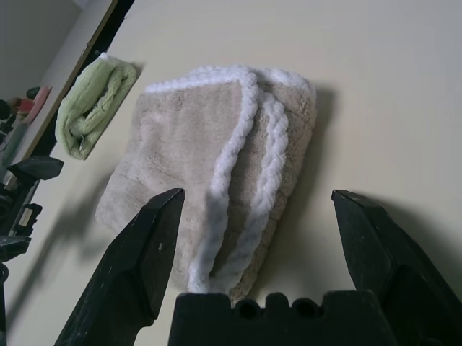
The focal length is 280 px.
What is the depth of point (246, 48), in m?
0.232
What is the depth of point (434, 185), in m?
0.101
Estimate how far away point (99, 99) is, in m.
0.431
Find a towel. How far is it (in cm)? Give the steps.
Position in the image: (103, 84)
Opposite edges: (63, 147), (118, 60)
Apparent span = √((118 - 63)² + (147 - 60)²) = 103 px
True span ≈ 15.7 cm
Depth = focal length · true span / apparent span = 280 · 15.7 / 103 = 42.7 cm
